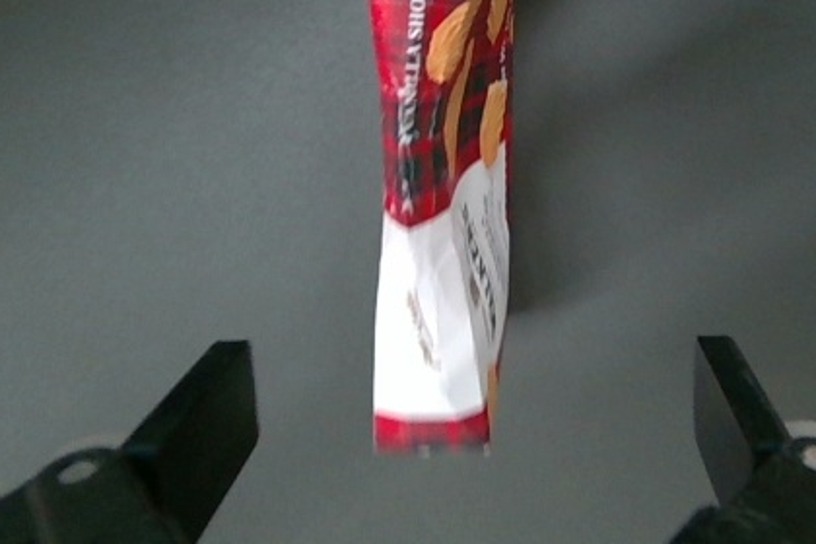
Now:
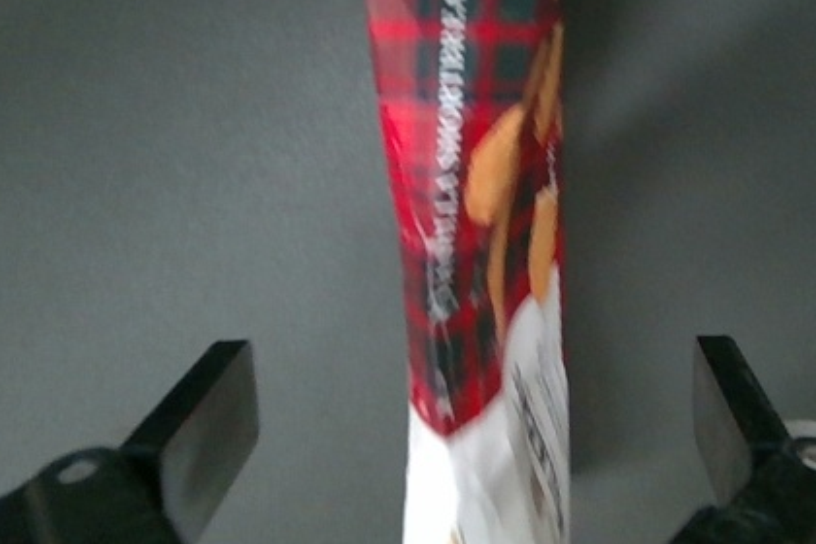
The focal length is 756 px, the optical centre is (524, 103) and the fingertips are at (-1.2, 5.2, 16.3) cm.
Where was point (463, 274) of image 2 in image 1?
[424, 114]
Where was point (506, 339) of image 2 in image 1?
[456, 179]
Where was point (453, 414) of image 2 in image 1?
[413, 212]
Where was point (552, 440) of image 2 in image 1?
[491, 266]
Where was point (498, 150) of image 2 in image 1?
[450, 30]
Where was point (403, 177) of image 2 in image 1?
[384, 46]
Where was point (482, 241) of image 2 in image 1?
[438, 94]
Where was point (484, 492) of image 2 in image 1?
[433, 271]
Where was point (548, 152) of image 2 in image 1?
[500, 52]
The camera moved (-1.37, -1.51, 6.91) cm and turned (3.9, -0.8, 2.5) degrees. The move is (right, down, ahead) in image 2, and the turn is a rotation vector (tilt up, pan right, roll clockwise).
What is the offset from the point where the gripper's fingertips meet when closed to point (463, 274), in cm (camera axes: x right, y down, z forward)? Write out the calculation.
In image 1: (424, 114)
Lens distortion: small
Without the rotation = (424, 114) rotated by (-3.9, 0.8, -2.5) degrees = (436, 170)
Shift in y = 170 − 274 = -104 px
Pixels from centre = 170 − 103 = 67 px
Depth = (focal length × move down − pixels from centre × move ahead) ÷ shift = (756 × (-1.51) − 67 × 6.91) ÷ (-104) = (-1141.56 − 462.97) ÷ (-104) = -1604.53 ÷ (-104) = 15.4 cm
Right of the camera = (x − centre x) × depth ÷ focal length = (463 − 524) × 15.4 ÷ 756 = -1.2 cm
Down from the camera = (y − centre y) × depth ÷ focal length = (274 − 103) × 15.4 ÷ 756 = 3.5 cm
Offset = (right, down, depth) − fingertips = (-1.2, 3.5, 15.4) − (-1.2, 5.2, 16.3) = (0.0, -1.7, -0.9) cm
Would the fingertips close on that exact spot? no
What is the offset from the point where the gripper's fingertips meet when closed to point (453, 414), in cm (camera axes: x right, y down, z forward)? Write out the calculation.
In image 1: (413, 212)
Lens distortion: small
Without the rotation = (413, 212) rotated by (-3.9, 0.8, -2.5) degrees = (428, 269)
Shift in y = 269 − 414 = -145 px
Pixels from centre = 269 − 103 = 166 px
Depth = (focal length × move down − pixels from centre × move ahead) ÷ shift = (756 × (-1.51) − 166 × 6.91) ÷ (-145) = (-1141.56 − 1147.06) ÷ (-145) = -2288.62 ÷ (-145) = 15.8 cm
Right of the camera = (x − centre x) × depth ÷ focal length = (453 − 524) × 15.8 ÷ 756 = -1.5 cm
Down from the camera = (y − centre y) × depth ÷ focal length = (414 − 103) × 15.8 ÷ 756 = 6.5 cm
Offset = (right, down, depth) − fingertips = (-1.5, 6.5, 15.8) − (-1.2, 5.2, 16.3) = (-0.3, 1.3, -0.5) cm
Would the fingertips close on that exact spot? maybe
